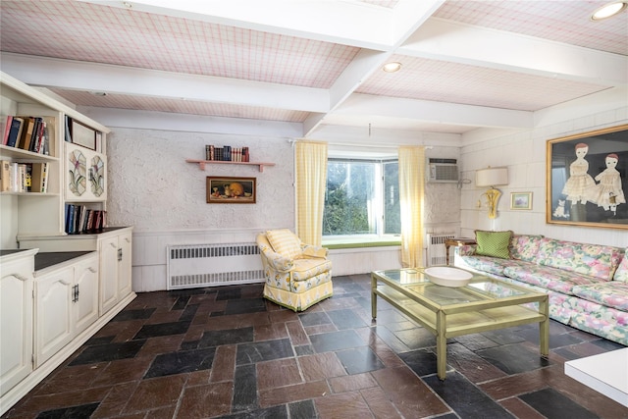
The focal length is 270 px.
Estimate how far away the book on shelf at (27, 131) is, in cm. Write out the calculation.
Endpoints: (29, 117), (24, 149)
Real size: about 26.0 cm
Size in pixels = sqrt((29 - 24)^2 + (149 - 117)^2) = 32 px
Distance = focal length * real size / size in pixels = 270 * 26.0 / 32 = 219.4 cm
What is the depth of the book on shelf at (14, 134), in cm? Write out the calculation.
Endpoints: (19, 117), (11, 146)
Real size: about 22.6 cm
Size in pixels = sqrt((19 - 11)^2 + (146 - 117)^2) = 30 px
Distance = focal length * real size / size in pixels = 270 * 22.6 / 30 = 203.4 cm
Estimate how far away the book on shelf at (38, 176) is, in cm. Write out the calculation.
Endpoints: (40, 162), (39, 192)
Real size: about 25.6 cm
Size in pixels = sqrt((40 - 39)^2 + (192 - 162)^2) = 30 px
Distance = focal length * real size / size in pixels = 270 * 25.6 / 30 = 230.4 cm
